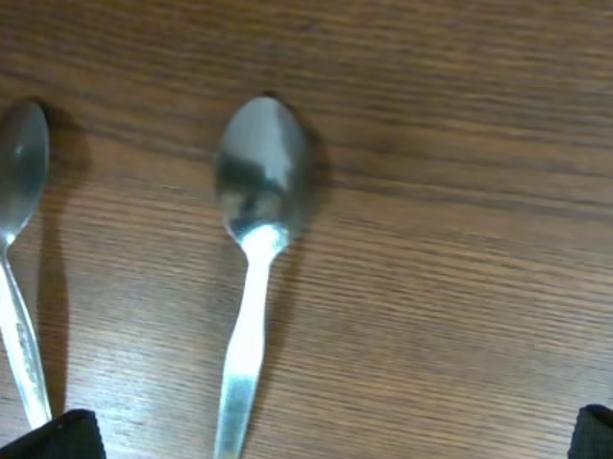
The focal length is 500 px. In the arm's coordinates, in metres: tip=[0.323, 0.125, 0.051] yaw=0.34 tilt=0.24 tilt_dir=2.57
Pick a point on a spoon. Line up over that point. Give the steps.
Spoon: at (6, 179)
Going straight down, the gripper lands at: (367, 317)
Error right in the image ≈ -0.103 m
Error up in the image ≈ 0.041 m
Image right, in the arm's axes = (cos(yaw), sin(yaw)) = (cos(0.34), sin(0.34)) = (0.943, 0.333)
Image up, in the arm's axes = (-sin(yaw), cos(yaw)) = (-0.333, 0.943)
Move = error right × image right + error up × image up = -0.103 × (0.943, 0.333) + 0.041 × (-0.333, 0.943) = (-0.111, 0.004) m
New position = tip + move = (0.323, 0.125) + (-0.111, 0.004) = (0.212, 0.129) m
Distance to move = √((-0.111)² + 0.004²) = 0.111 m
Lined up before the move (within 0.02 m)? 0.111 ≥ 0.02, so no
